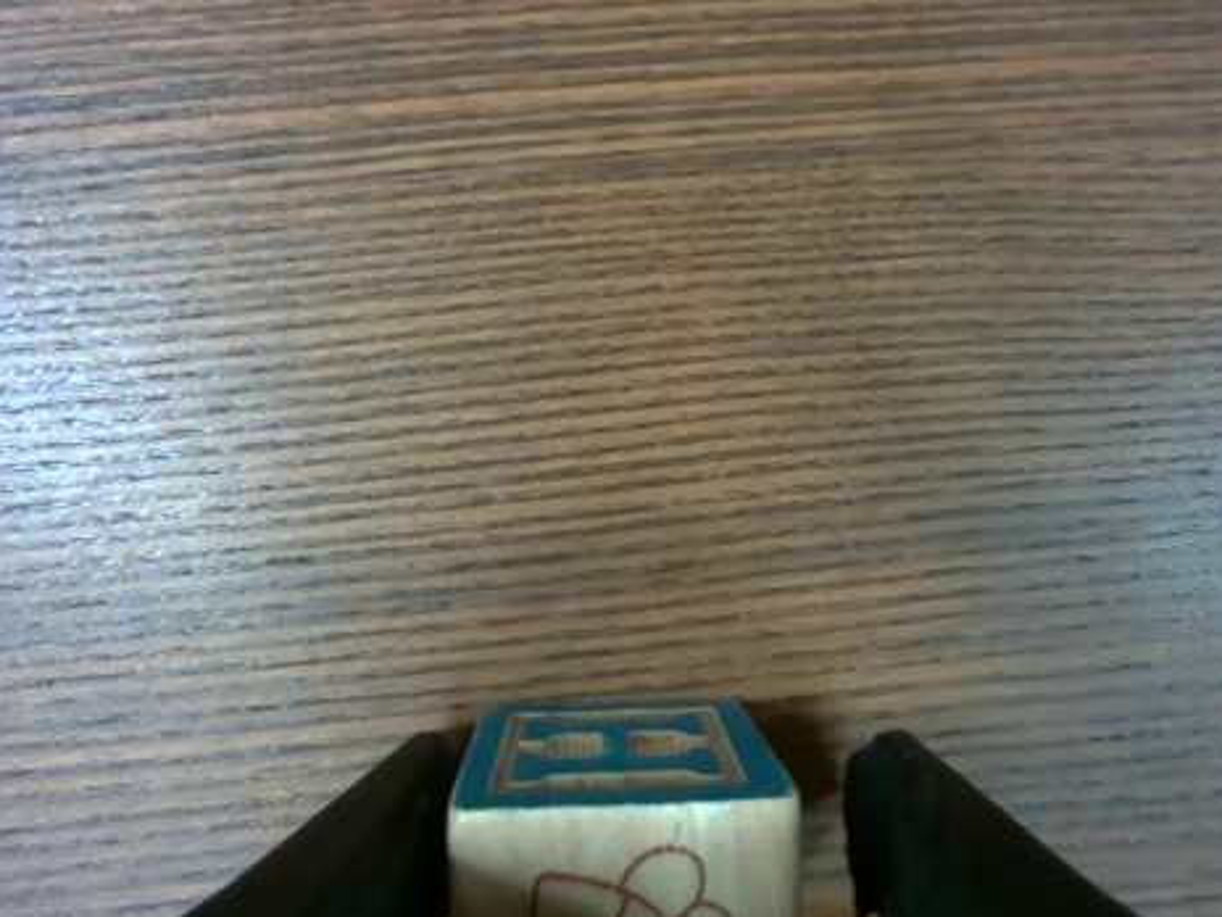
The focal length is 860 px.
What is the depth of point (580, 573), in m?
0.101
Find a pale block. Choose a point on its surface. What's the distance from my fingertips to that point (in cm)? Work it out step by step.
Where the fingertips would meet: at (661, 780), depth: about 9.5 cm
Pale block: at (622, 805), depth: about 7.1 cm
Ahead = object depth - fingertip depth = 7.1 - 9.5 = -2.4 cm
Right of the fingertips: about -0.3 cm
Down from the fingertips: about -0.6 cm
Distance = sqrt(ahead^2 + right^2 + down^2) = sqrt((-2.4)^2 + (-0.3)^2 + (-0.6)^2) = 2.5 cm
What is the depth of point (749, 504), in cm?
10.3
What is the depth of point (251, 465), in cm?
9.8
